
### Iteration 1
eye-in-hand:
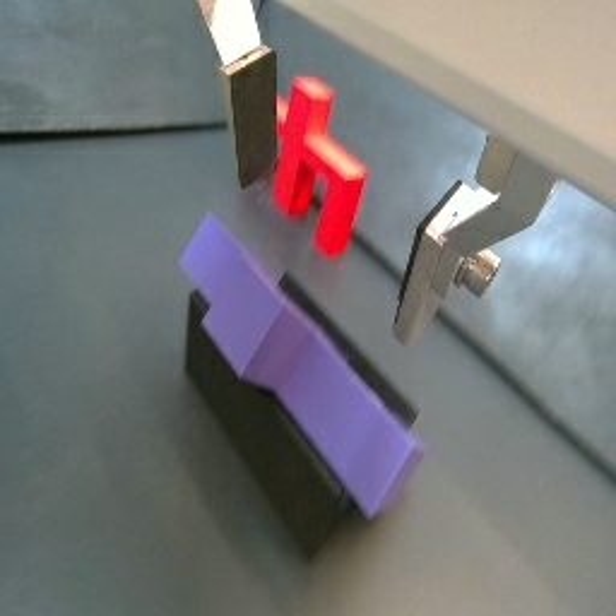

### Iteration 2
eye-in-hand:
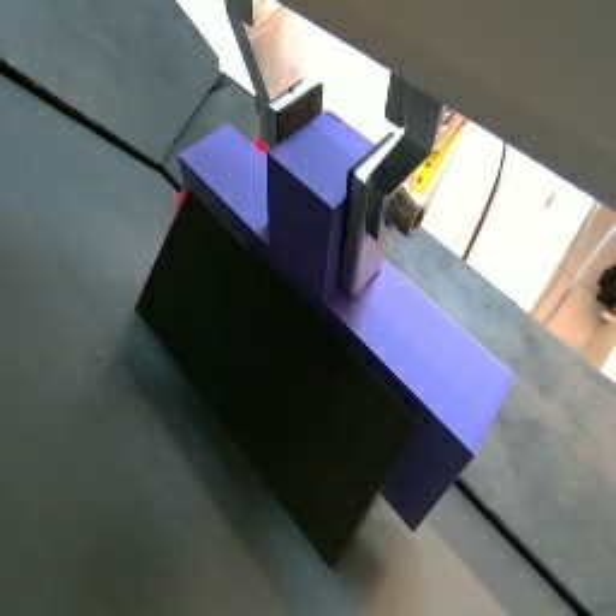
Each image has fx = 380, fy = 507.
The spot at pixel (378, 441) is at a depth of 12.5 centimetres.
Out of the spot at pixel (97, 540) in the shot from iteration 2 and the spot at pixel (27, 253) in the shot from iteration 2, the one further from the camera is the spot at pixel (27, 253) in the shot from iteration 2.
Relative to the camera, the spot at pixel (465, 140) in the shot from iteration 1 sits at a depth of 39.9 centimetres.
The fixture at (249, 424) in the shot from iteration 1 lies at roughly 20.4 centimetres from the camera.
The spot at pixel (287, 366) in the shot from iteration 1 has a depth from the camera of 18.7 centimetres.
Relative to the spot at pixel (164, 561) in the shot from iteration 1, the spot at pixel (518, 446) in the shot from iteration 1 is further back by 11.3 centimetres.
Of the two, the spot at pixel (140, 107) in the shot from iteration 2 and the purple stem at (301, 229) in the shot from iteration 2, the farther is the spot at pixel (140, 107) in the shot from iteration 2.
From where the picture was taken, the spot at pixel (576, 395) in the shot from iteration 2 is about 37.5 centimetres away.
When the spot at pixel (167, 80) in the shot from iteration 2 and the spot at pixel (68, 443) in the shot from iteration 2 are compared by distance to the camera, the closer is the spot at pixel (68, 443) in the shot from iteration 2.
